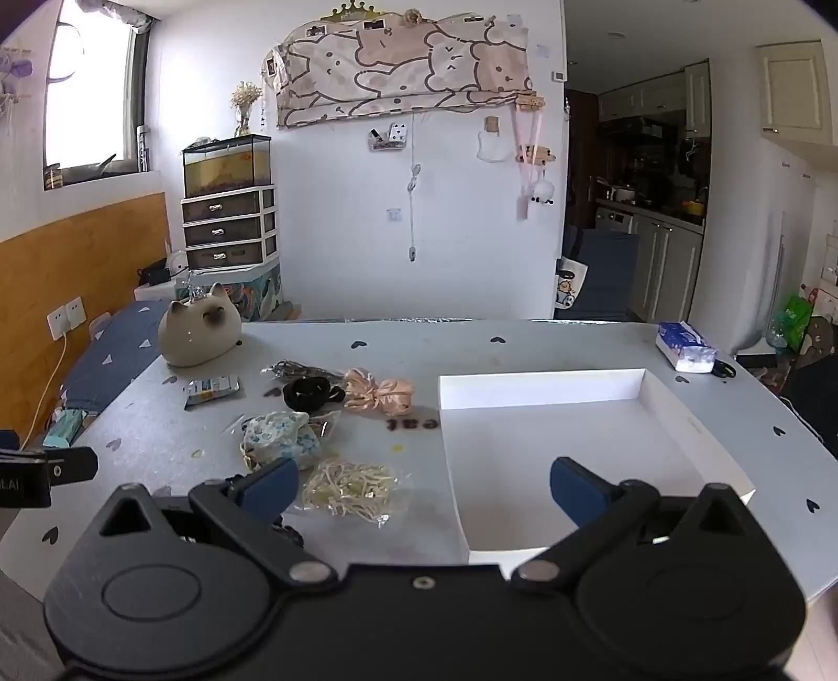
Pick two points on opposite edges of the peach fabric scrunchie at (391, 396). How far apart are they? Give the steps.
True size ≈ 8.9 cm
Edge pixels: (346, 388), (411, 397)
Size in the image = √((411 − 346)² + (397 − 388)²) = 66 px
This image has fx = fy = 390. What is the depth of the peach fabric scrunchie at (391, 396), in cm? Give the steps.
Distance = focal length × true size ÷ size in the image = 390 × 8.9 ÷ 66 = 52.6 cm
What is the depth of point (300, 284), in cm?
156.5
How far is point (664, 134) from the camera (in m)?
2.363
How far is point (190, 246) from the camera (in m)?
1.232
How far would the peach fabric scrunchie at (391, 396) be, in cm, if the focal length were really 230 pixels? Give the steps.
Distance = focal length × true size ÷ size in the image = 230 × 8.9 ÷ 66 = 31.0 cm
